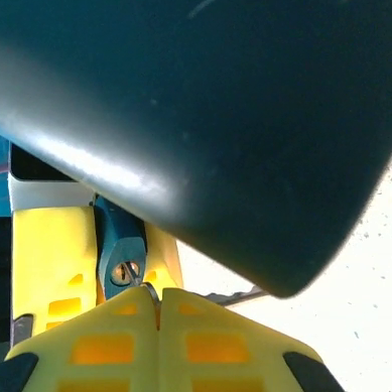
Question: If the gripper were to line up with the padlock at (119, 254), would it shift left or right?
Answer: left

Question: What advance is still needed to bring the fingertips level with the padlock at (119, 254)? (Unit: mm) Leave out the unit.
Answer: 18

